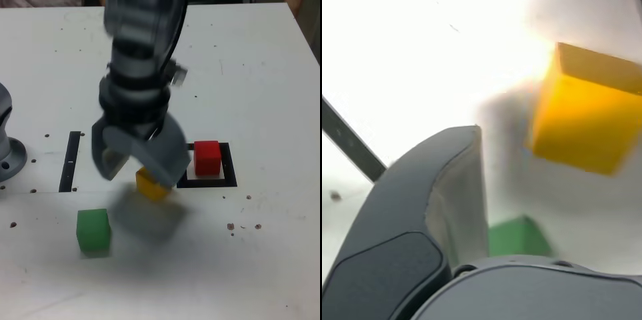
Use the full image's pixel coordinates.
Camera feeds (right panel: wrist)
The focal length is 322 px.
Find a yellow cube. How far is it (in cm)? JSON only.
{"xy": [590, 113], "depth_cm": 12.8}
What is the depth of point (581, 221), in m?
0.218
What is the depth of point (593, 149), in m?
0.137
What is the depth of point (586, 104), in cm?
12.6
